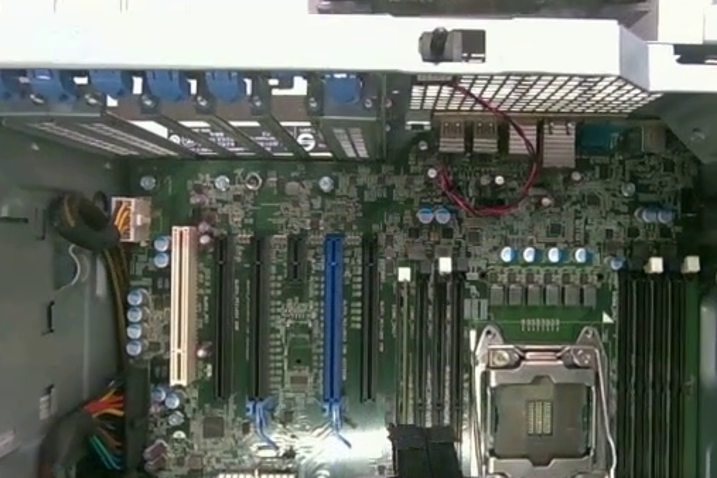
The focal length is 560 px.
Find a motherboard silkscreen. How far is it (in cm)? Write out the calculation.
Position in the image: (348, 292)
Endpoints: (139, 351), (638, 316)
Span in pixels = √((638 − 139)² + (351 − 316)²) = 500 px
Physical span ≈ 28.4 cm
Distance from the camera = focal length × physical span ÷ span in pixels = 560 × 28.4 ÷ 500 = 31.8 cm
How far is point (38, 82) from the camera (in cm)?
19.5
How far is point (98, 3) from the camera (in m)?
0.325
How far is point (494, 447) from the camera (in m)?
0.313
